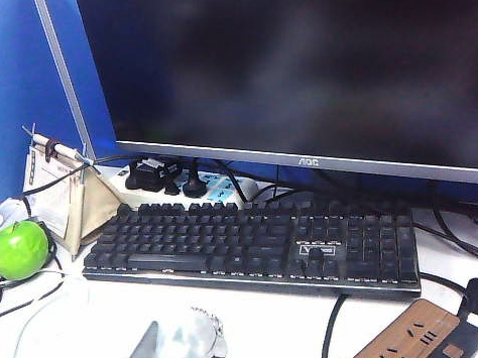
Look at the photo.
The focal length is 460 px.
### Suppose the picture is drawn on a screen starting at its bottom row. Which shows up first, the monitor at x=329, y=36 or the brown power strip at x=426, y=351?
the brown power strip

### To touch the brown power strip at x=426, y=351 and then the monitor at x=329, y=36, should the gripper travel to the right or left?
left

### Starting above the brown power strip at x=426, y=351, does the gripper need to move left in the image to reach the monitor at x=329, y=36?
yes

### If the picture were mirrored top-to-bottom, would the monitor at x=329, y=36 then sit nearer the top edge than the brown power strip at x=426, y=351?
no

